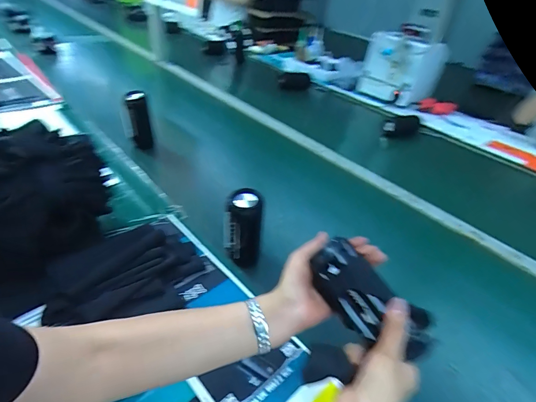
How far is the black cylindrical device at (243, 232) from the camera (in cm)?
58.9
